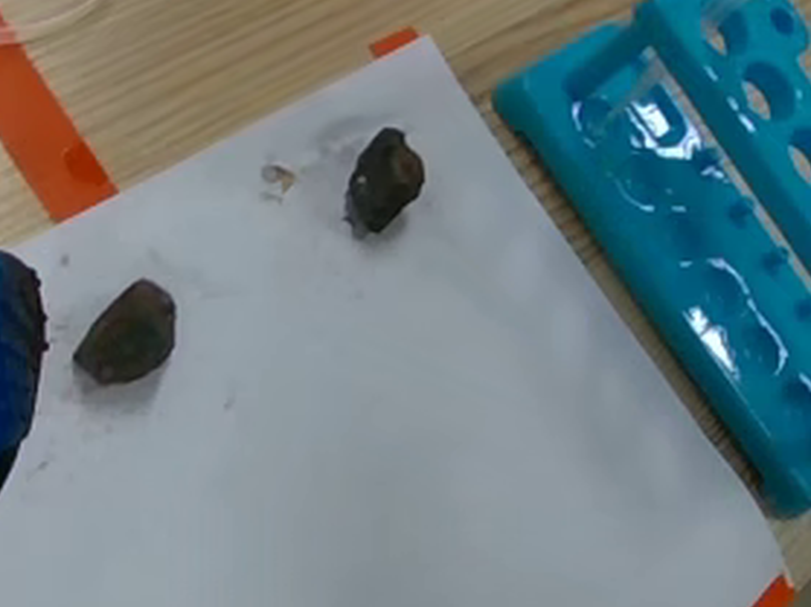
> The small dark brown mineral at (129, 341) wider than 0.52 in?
Yes
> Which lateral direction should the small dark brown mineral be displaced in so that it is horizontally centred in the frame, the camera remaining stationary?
Right
